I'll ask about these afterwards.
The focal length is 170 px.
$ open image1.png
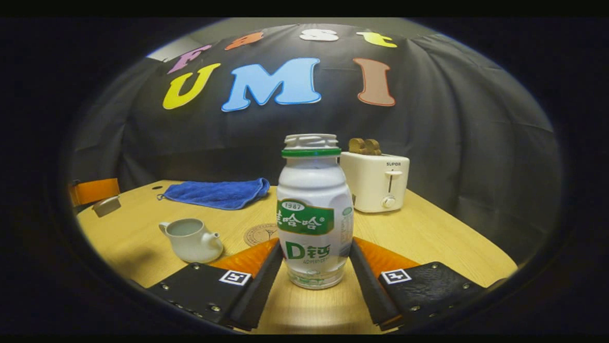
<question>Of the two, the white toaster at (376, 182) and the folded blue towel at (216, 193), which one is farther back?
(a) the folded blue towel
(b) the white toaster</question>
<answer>a</answer>
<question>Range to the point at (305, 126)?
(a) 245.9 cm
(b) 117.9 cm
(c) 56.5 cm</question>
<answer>c</answer>
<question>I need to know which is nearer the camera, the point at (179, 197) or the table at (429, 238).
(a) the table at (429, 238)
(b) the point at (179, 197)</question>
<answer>a</answer>
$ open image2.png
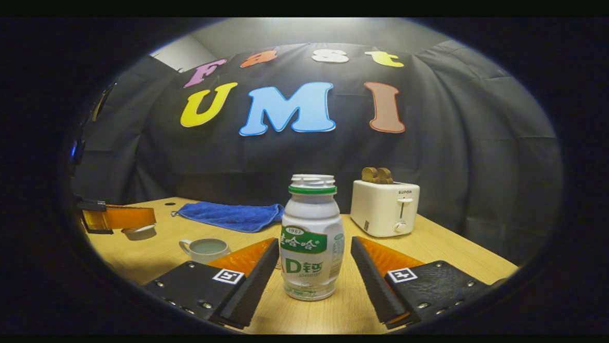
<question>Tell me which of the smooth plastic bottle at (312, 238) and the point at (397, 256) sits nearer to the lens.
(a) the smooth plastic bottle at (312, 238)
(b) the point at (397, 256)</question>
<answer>b</answer>
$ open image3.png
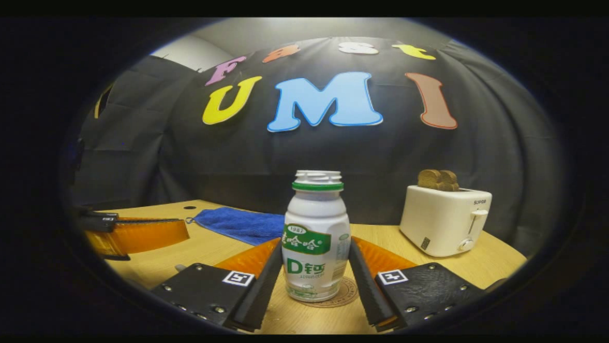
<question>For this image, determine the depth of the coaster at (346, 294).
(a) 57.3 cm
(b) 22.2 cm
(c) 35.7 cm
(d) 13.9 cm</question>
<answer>d</answer>
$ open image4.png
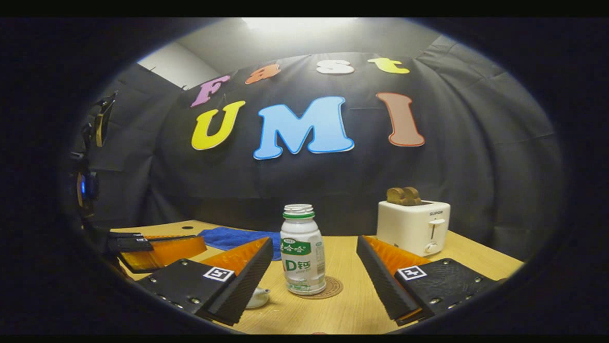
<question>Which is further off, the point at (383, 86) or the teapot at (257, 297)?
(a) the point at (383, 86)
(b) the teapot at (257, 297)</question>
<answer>a</answer>
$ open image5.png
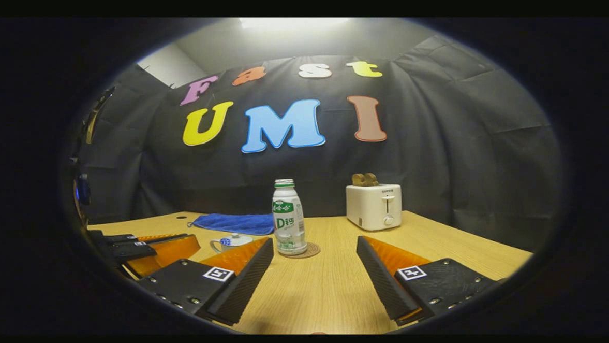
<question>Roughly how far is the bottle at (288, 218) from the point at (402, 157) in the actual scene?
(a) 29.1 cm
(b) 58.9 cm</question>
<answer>b</answer>
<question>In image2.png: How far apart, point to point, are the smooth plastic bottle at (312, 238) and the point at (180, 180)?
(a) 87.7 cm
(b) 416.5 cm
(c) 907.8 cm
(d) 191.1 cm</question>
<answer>a</answer>
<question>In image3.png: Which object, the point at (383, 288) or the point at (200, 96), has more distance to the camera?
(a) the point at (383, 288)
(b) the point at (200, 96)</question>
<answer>b</answer>
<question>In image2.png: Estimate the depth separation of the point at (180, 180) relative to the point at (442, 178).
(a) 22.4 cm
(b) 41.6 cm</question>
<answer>a</answer>
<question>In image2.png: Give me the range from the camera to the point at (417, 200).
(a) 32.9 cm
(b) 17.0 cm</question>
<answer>a</answer>
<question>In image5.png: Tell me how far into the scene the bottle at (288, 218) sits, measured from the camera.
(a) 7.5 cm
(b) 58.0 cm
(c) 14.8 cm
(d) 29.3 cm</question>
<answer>d</answer>
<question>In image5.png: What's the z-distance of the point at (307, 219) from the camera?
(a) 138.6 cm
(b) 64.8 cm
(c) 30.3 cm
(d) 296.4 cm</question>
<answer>b</answer>
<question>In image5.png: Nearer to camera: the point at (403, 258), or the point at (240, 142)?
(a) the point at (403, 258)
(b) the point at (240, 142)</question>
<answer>a</answer>
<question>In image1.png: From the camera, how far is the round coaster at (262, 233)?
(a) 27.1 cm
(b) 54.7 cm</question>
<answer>a</answer>
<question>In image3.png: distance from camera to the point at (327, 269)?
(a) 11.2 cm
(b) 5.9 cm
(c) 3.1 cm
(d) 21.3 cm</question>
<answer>a</answer>
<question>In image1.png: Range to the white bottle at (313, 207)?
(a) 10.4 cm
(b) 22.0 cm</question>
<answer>a</answer>
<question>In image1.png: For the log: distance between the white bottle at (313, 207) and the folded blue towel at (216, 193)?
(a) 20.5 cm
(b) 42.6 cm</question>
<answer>b</answer>
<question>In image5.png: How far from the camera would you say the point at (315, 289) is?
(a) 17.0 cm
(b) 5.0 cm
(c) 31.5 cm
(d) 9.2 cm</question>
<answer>a</answer>
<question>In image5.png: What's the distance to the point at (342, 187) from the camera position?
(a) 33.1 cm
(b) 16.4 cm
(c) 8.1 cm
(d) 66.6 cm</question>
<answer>d</answer>
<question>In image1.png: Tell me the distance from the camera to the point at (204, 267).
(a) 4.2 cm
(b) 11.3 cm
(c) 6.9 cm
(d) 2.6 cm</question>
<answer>c</answer>
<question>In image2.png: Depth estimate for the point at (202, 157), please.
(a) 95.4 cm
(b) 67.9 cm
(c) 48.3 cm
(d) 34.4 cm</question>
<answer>b</answer>
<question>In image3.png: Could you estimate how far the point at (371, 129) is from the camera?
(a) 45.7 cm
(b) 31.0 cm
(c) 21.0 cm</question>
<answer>a</answer>
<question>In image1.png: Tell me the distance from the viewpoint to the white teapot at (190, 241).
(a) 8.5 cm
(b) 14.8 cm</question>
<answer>b</answer>
